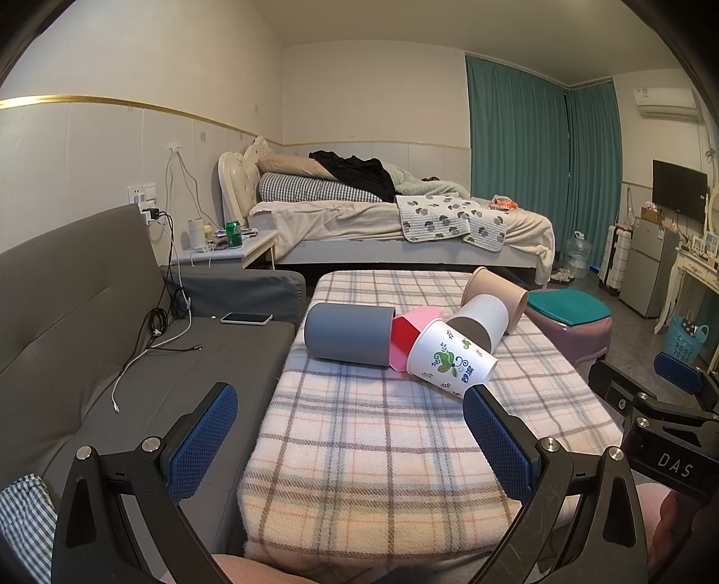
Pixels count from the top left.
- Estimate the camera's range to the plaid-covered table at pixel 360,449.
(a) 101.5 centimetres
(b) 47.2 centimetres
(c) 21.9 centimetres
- (c) 21.9 centimetres
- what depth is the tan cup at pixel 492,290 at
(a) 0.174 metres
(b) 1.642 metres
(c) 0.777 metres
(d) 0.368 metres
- (d) 0.368 metres
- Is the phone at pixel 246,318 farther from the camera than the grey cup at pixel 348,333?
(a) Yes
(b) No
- (a) Yes
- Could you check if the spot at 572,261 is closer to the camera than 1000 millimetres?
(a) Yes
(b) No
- (b) No
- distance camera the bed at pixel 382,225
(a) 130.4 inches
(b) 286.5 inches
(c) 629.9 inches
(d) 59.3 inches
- (d) 59.3 inches
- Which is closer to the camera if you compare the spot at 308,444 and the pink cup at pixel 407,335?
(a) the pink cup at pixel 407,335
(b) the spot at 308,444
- (b) the spot at 308,444
